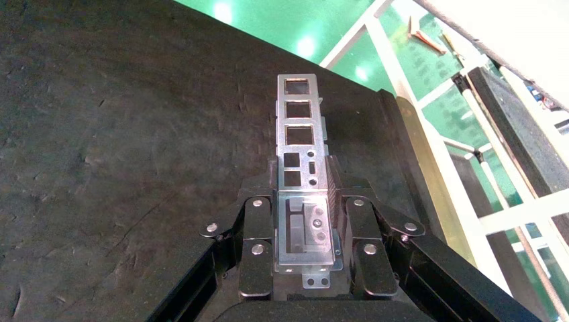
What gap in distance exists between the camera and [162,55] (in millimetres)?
241

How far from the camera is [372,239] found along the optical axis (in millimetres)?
100

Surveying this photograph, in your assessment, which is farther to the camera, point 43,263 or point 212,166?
point 212,166

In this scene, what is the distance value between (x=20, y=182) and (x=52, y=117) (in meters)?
0.044

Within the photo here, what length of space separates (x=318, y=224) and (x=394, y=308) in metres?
0.076

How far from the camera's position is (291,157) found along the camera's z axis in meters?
0.168

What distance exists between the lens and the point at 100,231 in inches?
6.73

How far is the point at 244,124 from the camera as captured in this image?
10.30 inches

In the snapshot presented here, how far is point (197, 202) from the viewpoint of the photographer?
209mm

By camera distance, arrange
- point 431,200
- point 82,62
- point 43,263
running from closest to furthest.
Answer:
point 43,263 < point 82,62 < point 431,200

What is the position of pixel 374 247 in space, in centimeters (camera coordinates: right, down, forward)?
(3.0, 2.7, 9.7)

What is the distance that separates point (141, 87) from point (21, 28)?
0.076 m

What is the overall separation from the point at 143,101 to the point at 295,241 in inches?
6.19

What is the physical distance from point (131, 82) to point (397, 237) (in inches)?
8.32

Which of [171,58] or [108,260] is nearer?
[108,260]

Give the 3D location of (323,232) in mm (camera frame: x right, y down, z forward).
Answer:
(19, 33, 143)

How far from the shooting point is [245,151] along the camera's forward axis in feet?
0.819

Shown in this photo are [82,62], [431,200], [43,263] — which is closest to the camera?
[43,263]

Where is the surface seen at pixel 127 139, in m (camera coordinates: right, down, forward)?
(-0.108, -0.017, 0.199)

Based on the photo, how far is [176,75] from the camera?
24.1 cm

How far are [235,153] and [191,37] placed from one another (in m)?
0.117

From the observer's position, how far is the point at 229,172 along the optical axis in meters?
0.233

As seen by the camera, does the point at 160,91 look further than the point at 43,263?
Yes
